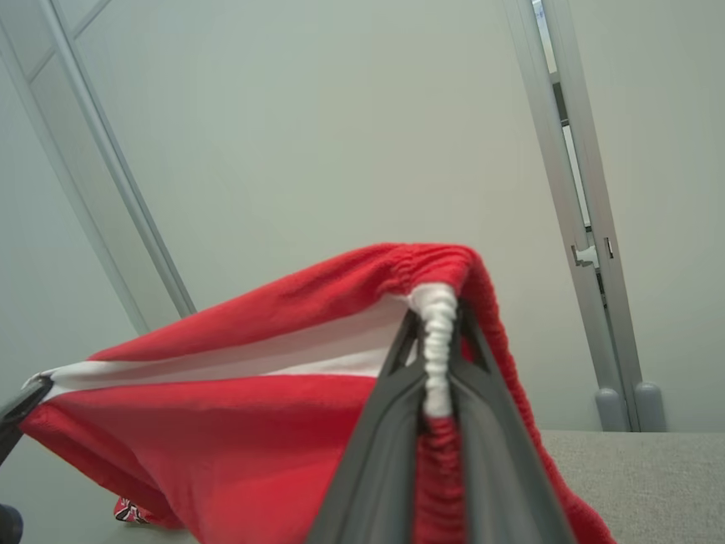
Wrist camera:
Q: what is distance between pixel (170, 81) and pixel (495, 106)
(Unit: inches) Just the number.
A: 24.6
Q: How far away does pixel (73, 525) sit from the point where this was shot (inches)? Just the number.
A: 30.9
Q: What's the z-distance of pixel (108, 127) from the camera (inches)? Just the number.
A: 38.0
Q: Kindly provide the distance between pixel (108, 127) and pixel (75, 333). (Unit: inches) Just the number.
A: 17.4
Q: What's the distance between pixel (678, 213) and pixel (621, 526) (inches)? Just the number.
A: 15.9
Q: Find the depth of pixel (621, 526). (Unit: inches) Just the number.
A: 10.6
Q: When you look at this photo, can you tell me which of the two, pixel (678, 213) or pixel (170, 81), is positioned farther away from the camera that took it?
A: pixel (170, 81)
